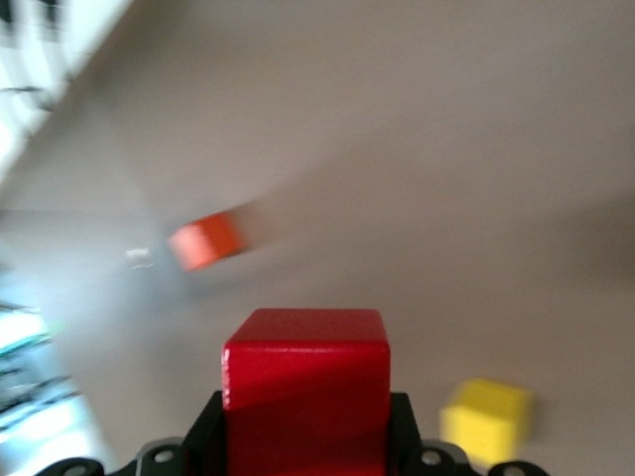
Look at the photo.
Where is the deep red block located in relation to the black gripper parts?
The deep red block is between the black gripper parts at the bottom of the view.
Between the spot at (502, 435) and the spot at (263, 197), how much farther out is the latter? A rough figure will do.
Approximately 162 millimetres
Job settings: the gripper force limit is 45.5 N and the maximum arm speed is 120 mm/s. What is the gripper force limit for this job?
45.5 N
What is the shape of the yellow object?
A cube-like block
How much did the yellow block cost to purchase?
The price of the yellow block cannot be determined from the photo.
